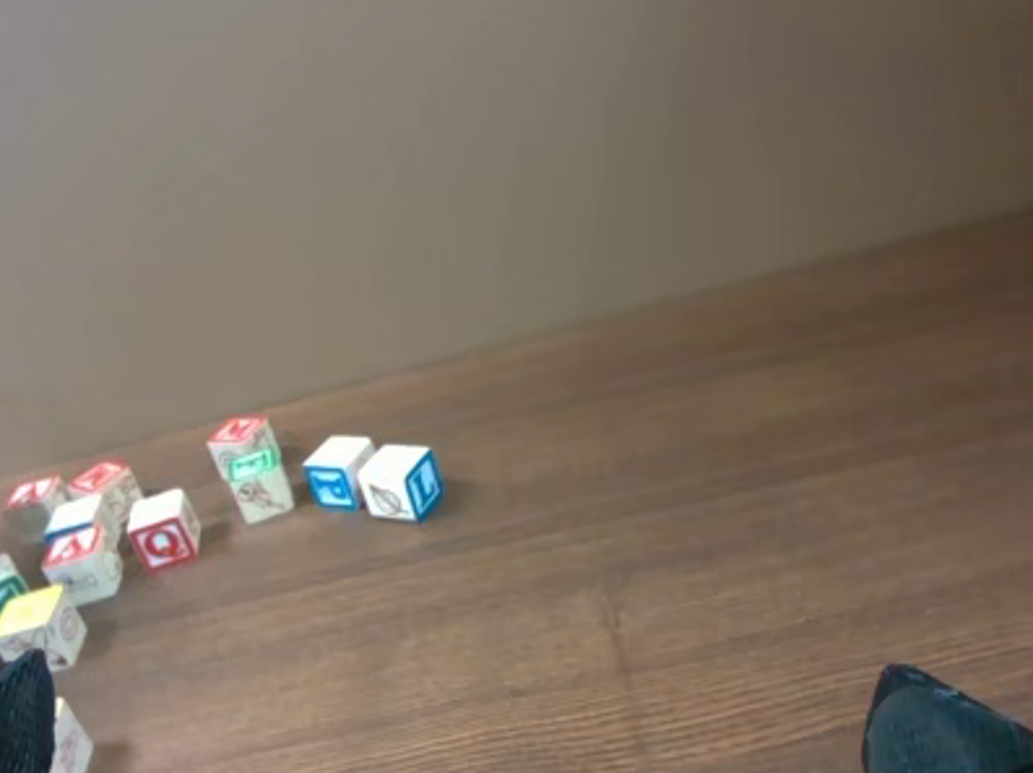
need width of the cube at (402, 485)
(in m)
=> ~0.043 m
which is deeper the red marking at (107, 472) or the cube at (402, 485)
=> The red marking
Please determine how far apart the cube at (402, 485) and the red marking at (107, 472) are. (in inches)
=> ~8.3 in
